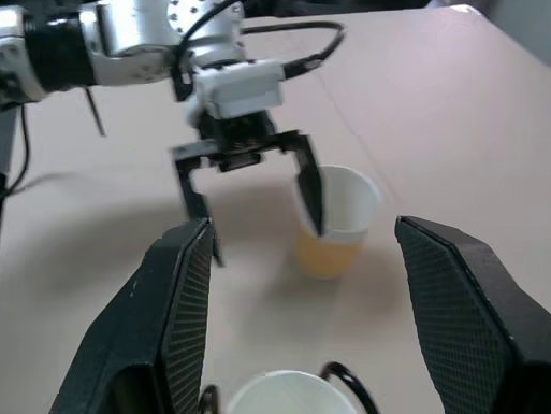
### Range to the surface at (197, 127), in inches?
Maybe 12.3 inches.

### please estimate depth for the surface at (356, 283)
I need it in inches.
15.3 inches from the camera.

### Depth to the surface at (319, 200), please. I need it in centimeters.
I'd say 31.6 centimeters.

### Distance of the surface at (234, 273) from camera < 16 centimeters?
no

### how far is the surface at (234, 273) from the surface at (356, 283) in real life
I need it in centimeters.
Approximately 11.0 centimeters.

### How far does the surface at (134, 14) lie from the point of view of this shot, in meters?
Looks like 0.292 meters.

